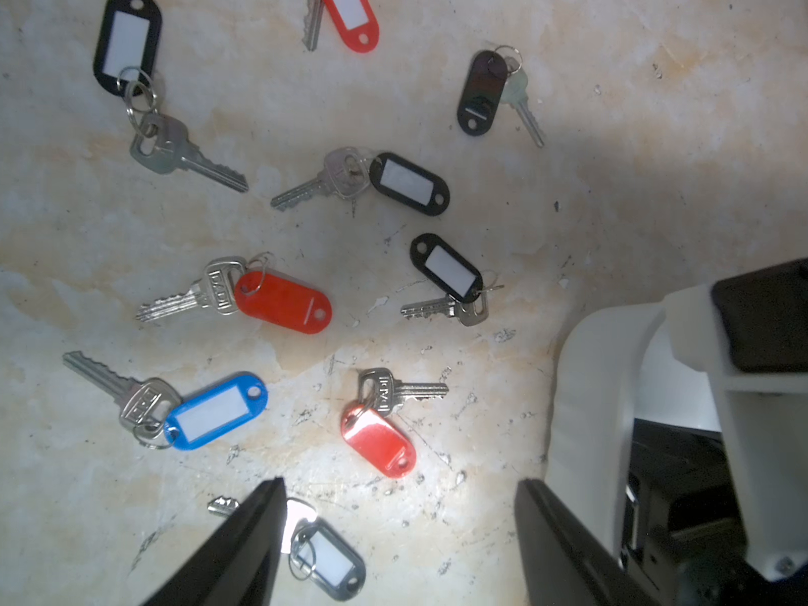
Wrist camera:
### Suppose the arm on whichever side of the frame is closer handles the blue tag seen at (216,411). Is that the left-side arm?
yes

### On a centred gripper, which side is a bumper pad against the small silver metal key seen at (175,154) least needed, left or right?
right

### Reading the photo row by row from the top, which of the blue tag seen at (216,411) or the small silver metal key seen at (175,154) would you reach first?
the small silver metal key

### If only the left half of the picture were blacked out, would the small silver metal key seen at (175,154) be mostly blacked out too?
yes

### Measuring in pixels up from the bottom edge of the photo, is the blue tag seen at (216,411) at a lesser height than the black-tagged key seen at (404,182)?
yes

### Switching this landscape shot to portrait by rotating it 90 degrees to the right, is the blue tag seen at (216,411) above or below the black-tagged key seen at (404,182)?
above

